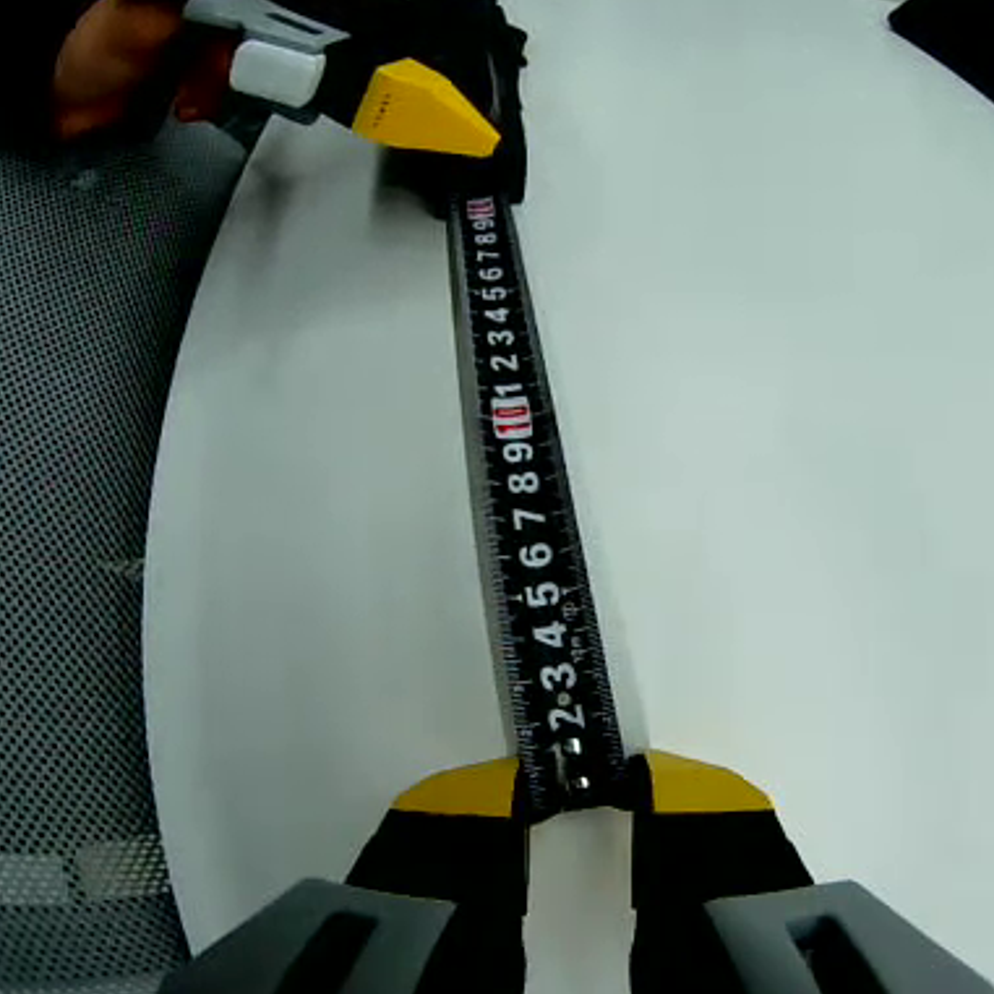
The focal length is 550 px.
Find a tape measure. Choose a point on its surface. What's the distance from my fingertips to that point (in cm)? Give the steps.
Where the fingertips would meet: at (599, 734), depth ≈ 12.5 cm
Tape measure: at (543, 630), depth ≈ 11.8 cm
Forward = object depth - fingertip depth = 11.8 - 12.5 = -0.7 cm
Right of the fingertips ≈ -1.2 cm
Down from the fingertips ≈ -2.9 cm
Total distance = sqrt(forward^2 + right^2 + down^2) = sqrt((-0.7)^2 + (-1.2)^2 + (-2.9)^2) = 3.2 cm
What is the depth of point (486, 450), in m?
0.143
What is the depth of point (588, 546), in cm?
15.1
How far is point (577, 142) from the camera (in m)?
0.223
